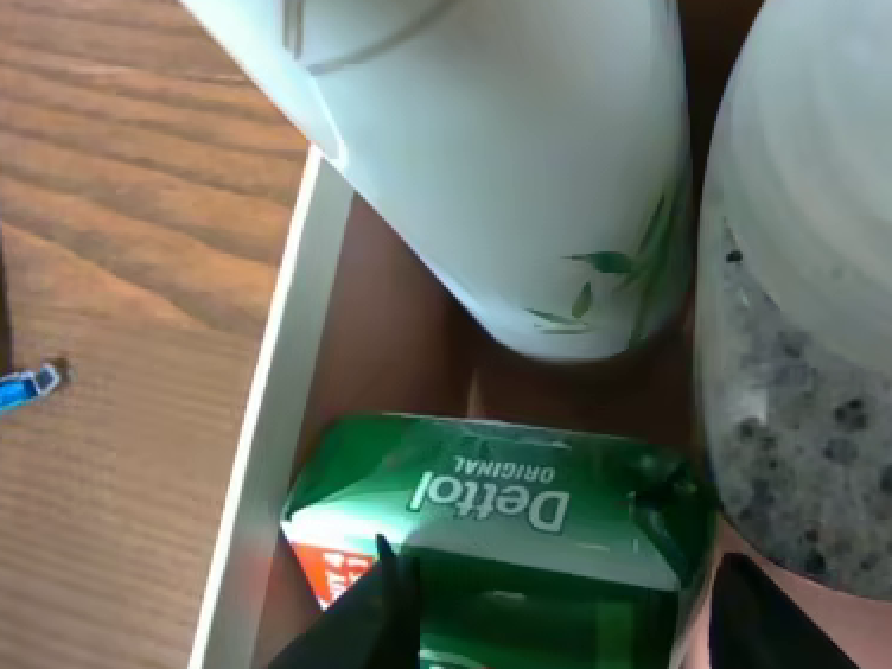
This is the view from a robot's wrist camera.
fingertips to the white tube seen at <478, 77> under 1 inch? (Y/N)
N
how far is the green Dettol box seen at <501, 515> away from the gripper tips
The gap from the gripper tips to the green Dettol box seen at <501, 515> is around 0.6 inches.
